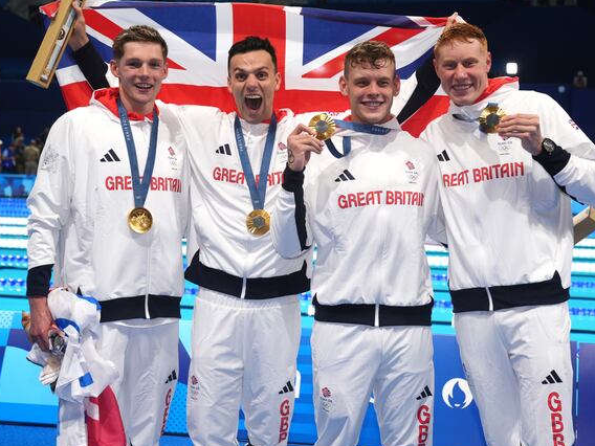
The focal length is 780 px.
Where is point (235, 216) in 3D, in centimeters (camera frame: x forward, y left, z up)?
(311, 25, 3)

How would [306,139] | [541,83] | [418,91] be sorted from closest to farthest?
[306,139]
[418,91]
[541,83]

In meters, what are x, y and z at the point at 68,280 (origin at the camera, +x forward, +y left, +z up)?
(3.14, 0.91, -0.23)

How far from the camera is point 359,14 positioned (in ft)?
13.4

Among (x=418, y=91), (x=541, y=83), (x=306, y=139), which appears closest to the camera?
(x=306, y=139)

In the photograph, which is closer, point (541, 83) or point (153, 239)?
point (153, 239)

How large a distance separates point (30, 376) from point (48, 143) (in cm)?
187

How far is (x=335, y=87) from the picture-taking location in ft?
13.1

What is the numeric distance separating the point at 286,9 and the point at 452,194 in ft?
5.40

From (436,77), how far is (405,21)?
1.94 ft

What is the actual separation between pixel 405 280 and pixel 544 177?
649mm

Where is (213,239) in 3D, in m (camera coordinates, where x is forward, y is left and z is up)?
(3.10, 0.33, -0.06)

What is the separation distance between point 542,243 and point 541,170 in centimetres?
28

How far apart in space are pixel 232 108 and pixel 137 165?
0.99m

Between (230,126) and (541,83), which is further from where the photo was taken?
(541,83)

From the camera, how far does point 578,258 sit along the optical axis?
884 cm

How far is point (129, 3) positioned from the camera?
13.1 feet

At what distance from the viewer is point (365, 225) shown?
2896 millimetres

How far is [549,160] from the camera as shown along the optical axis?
9.09ft

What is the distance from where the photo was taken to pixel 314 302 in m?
2.99

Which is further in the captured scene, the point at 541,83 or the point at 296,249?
the point at 541,83

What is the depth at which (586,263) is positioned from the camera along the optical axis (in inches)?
334

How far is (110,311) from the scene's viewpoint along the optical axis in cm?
303
